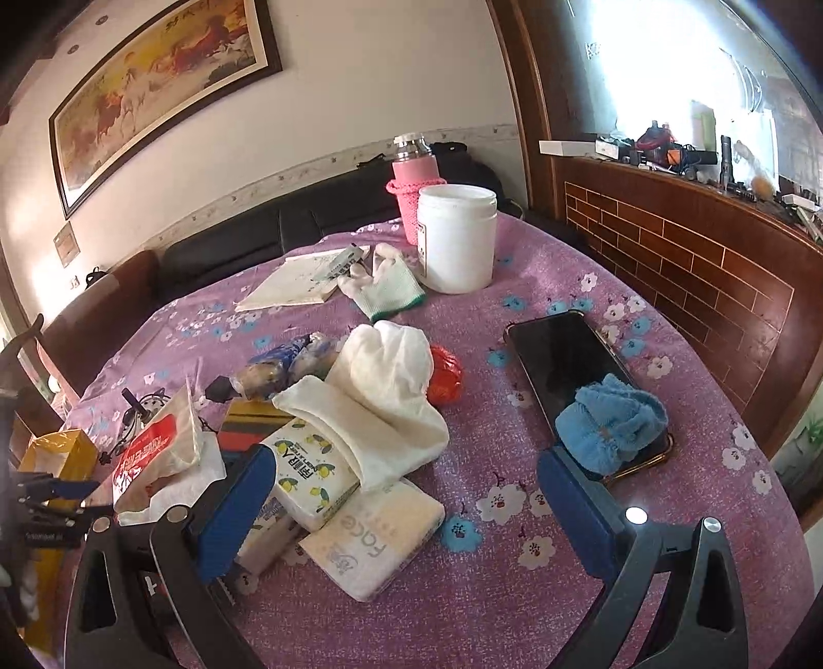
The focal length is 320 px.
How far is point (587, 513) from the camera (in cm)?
7.0
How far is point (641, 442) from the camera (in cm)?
12.0
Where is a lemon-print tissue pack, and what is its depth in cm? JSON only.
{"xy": [315, 479], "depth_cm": 14.8}
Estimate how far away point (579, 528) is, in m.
0.073
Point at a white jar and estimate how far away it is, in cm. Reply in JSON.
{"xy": [455, 217], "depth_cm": 28.1}
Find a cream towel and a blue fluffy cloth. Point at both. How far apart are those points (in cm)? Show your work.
Cream towel: at (373, 409), depth ≈ 18.5 cm
Blue fluffy cloth: at (612, 419), depth ≈ 12.8 cm
Offset in the image plane ≈ 12.0 cm
Depth offset = 18.5 − 12.8 = 5.7 cm
Total distance = √(offset in the image plane² + depth offset²) = √(12.0² + 5.7²) = 13.3 cm
